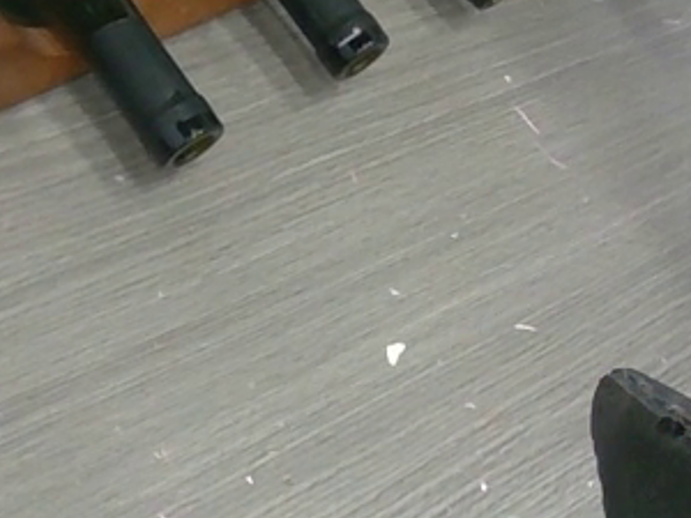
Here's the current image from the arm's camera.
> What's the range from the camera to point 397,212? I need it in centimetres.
43.8 cm
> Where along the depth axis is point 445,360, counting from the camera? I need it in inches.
16.2 in
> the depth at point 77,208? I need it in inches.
15.1 in
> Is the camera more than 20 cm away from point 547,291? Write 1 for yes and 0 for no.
1
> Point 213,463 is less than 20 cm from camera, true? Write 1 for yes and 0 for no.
0
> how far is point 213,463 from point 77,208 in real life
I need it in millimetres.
113 mm
